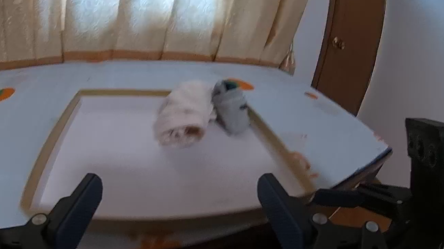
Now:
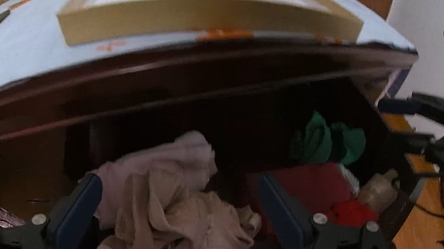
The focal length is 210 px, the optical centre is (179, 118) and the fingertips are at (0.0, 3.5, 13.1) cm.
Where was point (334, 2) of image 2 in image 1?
[287, 151]
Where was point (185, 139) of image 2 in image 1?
out of view
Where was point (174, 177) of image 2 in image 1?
out of view
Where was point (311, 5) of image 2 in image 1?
[264, 158]
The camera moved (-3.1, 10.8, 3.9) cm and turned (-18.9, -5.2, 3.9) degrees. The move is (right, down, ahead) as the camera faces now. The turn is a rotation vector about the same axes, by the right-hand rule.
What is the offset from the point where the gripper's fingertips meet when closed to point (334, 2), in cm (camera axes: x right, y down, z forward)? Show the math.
Same point in image 1: (287, 151)
Lens distortion: too large to triangulate
Depth ≈ 16.9 cm
Right of the camera ≈ 18.6 cm
Down from the camera ≈ -14.0 cm
Offset = (right, down, depth) - fingertips = (18.6, -14.0, 16.9) - (0.0, 3.5, 13.1) = (18.6, -17.5, 3.8) cm
Between the fingers? no
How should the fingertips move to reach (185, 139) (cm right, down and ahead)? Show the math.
Same point in image 1: out of view, so can't triangulate
Depth ≈ 19.2 cm
Right of the camera = (x - centre x) · depth / focal length = (185 - 179) · 19.2 / 210 = 0.5 cm
Down from the camera = (y - centre y) · depth / focal length = (139 - 118) · 19.2 / 210 = 1.9 cm
Offset = (right, down, depth) - fingertips = (0.5, 1.9, 19.2) - (0.0, 3.5, 13.1) = (0.5, -1.6, 6.1) cm
Between the fingers? no
